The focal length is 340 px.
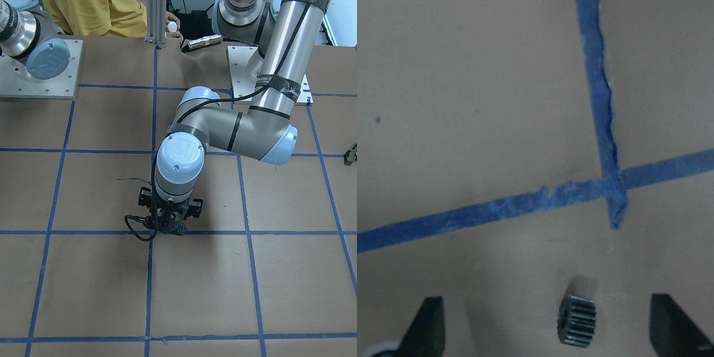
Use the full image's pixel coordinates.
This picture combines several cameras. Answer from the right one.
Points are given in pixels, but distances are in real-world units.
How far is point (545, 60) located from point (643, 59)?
41 mm

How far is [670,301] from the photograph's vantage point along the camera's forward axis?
13.9 centimetres

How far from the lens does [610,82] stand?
14.8cm

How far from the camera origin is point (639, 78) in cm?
14.9

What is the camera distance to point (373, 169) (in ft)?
0.48

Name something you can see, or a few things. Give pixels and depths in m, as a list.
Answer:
- small dark gear [577, 321]: 0.161 m

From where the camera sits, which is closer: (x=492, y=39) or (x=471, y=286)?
(x=492, y=39)

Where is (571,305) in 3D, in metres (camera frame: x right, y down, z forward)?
(0.017, 0.060, 0.164)

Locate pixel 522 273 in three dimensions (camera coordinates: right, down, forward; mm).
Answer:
(-6, 45, 165)

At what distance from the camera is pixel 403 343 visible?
10.9 centimetres

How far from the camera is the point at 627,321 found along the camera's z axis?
0.584 feet

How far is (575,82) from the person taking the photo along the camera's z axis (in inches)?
5.77

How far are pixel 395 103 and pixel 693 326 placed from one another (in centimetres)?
14.0

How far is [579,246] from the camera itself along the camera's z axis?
0.541ft

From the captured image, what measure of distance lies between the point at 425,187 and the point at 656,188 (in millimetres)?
105

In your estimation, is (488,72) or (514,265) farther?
(514,265)

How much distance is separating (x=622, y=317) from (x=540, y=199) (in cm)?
7.7

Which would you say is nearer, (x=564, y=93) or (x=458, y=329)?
(x=564, y=93)
